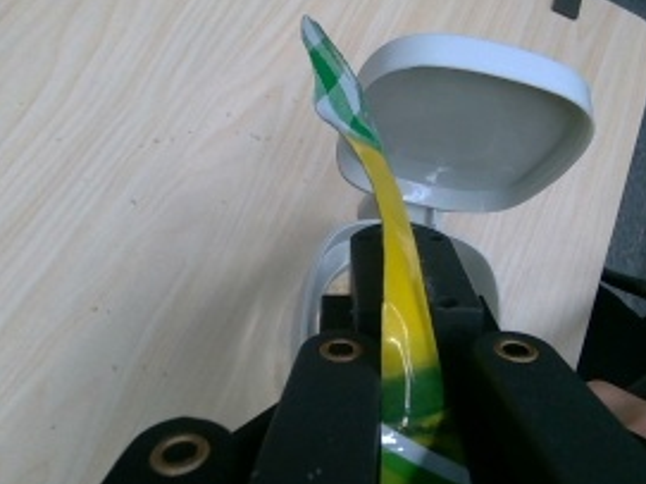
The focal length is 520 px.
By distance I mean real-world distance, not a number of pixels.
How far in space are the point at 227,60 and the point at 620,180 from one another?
279 mm

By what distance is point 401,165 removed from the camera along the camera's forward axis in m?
0.193

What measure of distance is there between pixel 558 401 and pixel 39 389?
263 millimetres

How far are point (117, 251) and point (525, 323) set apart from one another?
23.7 cm

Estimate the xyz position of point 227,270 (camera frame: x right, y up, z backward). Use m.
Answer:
(-0.052, -0.016, -0.290)

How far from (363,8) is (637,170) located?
3.483 feet

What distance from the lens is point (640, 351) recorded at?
1.333 ft

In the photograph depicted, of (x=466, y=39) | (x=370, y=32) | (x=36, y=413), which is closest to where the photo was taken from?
(x=466, y=39)

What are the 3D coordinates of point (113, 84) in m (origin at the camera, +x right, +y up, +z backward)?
(-0.126, 0.095, -0.317)

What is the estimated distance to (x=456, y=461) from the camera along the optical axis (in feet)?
0.251

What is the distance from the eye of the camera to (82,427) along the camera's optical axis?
0.838ft

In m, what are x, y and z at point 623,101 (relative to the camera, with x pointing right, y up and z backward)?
(0.224, 0.105, -0.371)

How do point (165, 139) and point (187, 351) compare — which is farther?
point (165, 139)

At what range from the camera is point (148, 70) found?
0.323m

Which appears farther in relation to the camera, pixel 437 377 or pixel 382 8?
pixel 382 8

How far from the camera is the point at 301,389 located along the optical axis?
0.066m

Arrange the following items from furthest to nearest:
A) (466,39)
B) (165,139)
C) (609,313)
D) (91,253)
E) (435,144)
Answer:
(609,313) > (165,139) > (91,253) > (435,144) > (466,39)

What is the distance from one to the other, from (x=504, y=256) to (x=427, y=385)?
257mm

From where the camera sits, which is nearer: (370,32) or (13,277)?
(13,277)

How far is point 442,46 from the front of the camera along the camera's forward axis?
0.133 metres

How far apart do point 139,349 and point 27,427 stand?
0.196 feet

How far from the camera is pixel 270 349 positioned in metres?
0.279

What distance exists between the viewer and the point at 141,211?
11.58 inches
